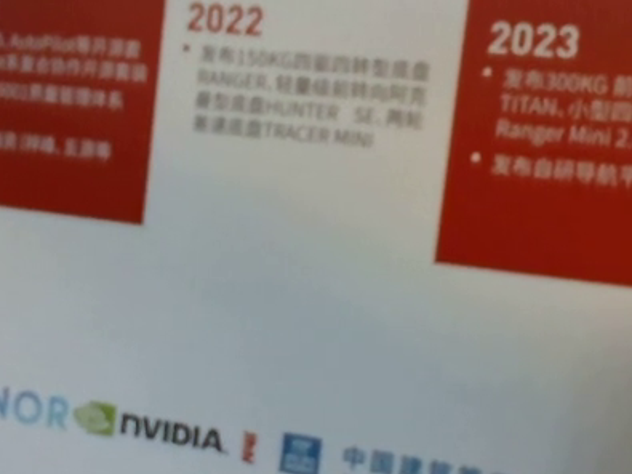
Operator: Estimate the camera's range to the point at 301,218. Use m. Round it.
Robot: 0.14 m
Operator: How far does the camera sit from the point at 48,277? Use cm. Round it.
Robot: 16 cm
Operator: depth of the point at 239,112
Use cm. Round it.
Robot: 15 cm
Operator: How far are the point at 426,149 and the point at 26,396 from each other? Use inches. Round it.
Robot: 3 in
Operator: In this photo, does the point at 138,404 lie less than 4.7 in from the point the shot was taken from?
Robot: no
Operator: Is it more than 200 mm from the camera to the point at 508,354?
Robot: no
